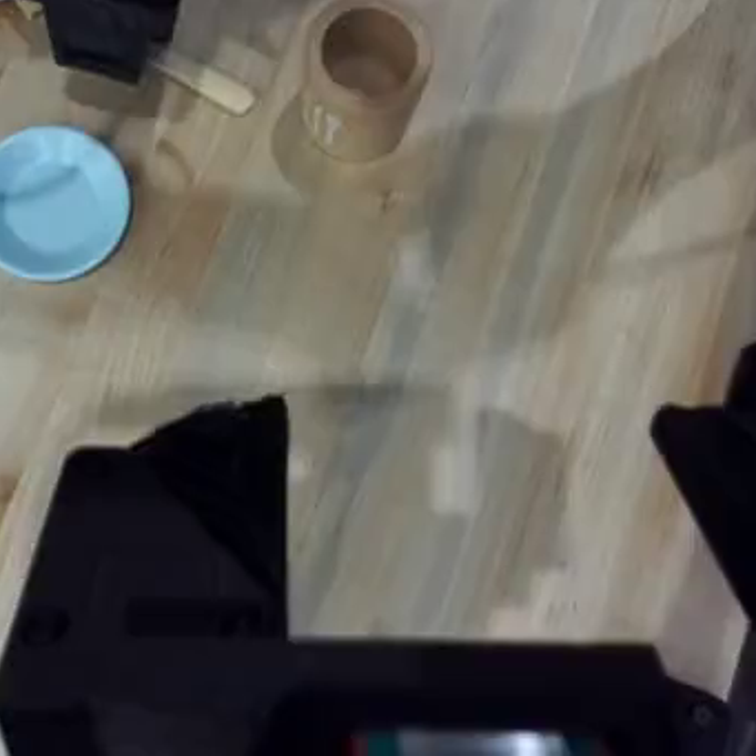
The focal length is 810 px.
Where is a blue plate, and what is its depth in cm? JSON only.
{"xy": [47, 193], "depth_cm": 40.5}
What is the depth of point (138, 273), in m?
0.406
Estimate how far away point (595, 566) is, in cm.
39.8
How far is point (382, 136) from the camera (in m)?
0.391
